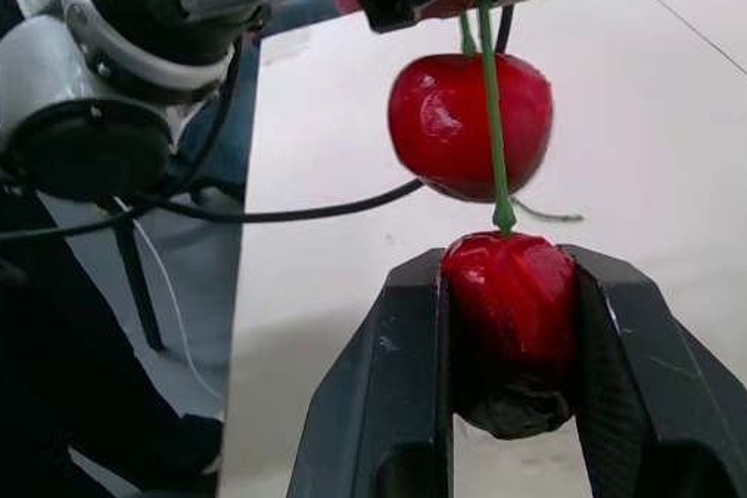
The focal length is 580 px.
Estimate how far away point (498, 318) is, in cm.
7.8
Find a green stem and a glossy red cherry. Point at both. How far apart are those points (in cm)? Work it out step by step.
Green stem: pixel (504, 218), depth ≈ 9.5 cm
Glossy red cherry: pixel (511, 283), depth ≈ 7.9 cm
Offset in the image plane ≈ 0.9 cm
Depth offset = 9.5 − 7.9 = 1.6 cm
Distance = √(offset in the image plane² + depth offset²) = √(0.9² + 1.6²) = 1.8 cm
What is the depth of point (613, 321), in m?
0.069
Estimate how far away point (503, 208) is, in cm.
9.5
